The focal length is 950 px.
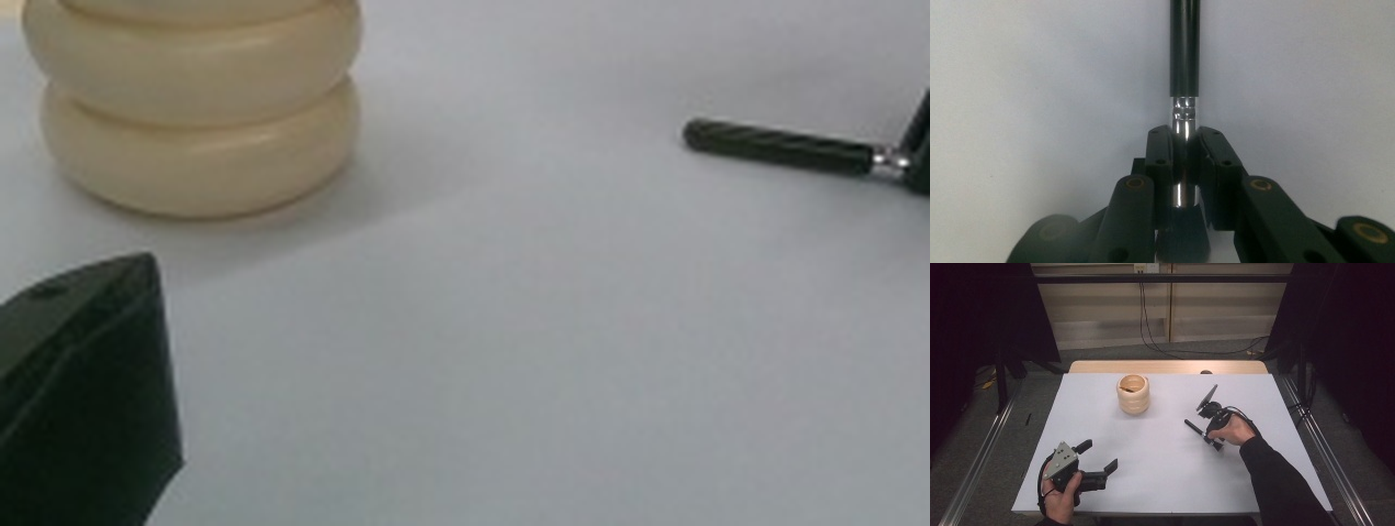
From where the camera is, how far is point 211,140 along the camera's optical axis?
11.27 inches

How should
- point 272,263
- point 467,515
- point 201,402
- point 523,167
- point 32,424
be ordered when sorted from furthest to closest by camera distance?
point 523,167 → point 272,263 → point 201,402 → point 467,515 → point 32,424

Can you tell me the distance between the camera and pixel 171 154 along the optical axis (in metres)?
0.28

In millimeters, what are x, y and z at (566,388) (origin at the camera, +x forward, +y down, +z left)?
(255, 34, -28)

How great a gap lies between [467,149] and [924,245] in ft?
0.55

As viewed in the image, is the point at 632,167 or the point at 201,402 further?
the point at 632,167

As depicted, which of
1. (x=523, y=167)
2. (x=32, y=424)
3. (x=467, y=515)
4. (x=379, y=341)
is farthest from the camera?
(x=523, y=167)

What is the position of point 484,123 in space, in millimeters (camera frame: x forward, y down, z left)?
(374, -55, -8)

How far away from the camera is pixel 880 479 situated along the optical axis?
0.771ft

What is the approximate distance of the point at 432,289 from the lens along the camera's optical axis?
28.5 cm

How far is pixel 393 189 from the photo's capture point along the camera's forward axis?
1.085 ft

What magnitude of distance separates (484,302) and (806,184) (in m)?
0.15

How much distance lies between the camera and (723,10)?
0.51 metres

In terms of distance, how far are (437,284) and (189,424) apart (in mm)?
85

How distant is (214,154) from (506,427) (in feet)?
0.40

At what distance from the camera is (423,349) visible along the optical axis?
264mm

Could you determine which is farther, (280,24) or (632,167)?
(632,167)

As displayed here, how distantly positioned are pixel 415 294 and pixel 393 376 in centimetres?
3.6

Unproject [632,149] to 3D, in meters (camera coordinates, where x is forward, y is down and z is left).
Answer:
(0.365, -0.044, -0.066)

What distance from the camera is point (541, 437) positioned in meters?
0.24

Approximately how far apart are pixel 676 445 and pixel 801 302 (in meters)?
0.08

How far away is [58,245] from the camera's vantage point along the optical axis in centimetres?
28.9
